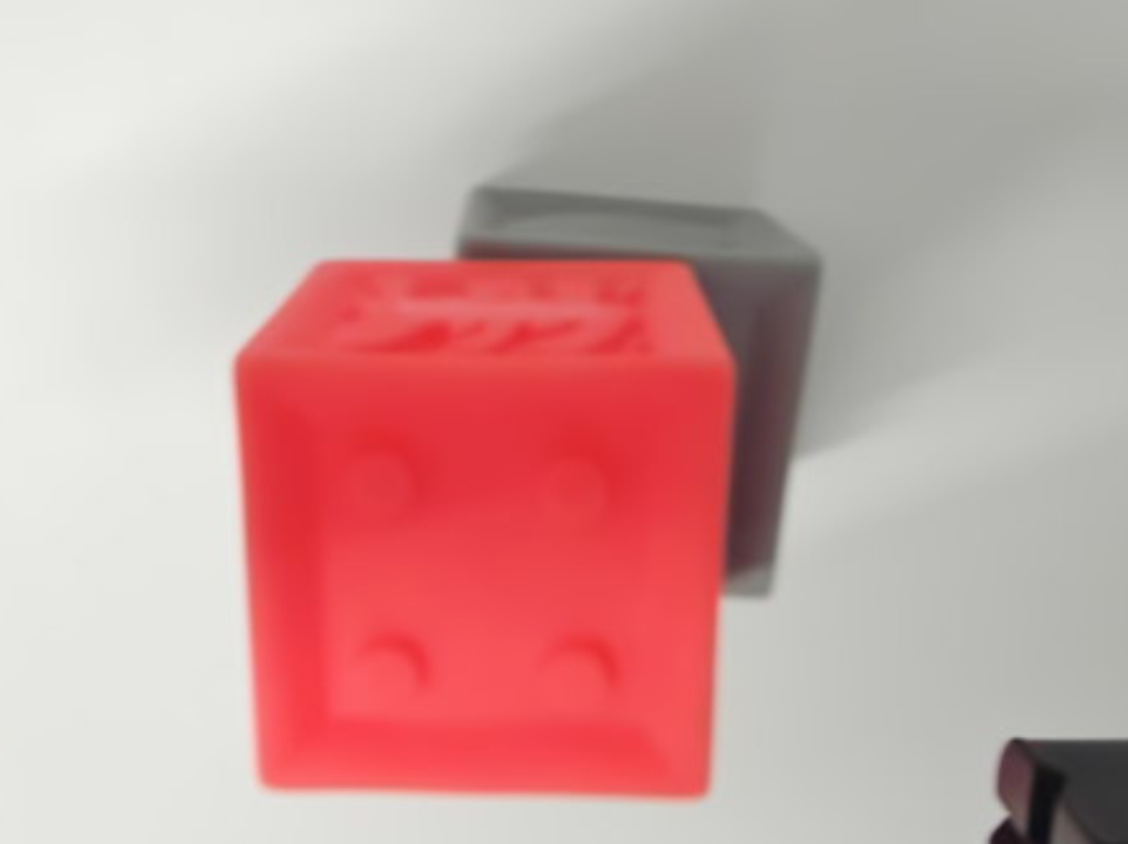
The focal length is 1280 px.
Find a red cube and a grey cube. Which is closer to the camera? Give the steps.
Red cube: pixel (485, 447), depth ≈ 13.8 cm
Grey cube: pixel (756, 269), depth ≈ 18.4 cm
Comparison: 13.8 < 18.4
Closer to the camera: red cube
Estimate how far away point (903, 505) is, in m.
0.250
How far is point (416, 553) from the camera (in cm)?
14.2
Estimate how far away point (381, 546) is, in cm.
14.2
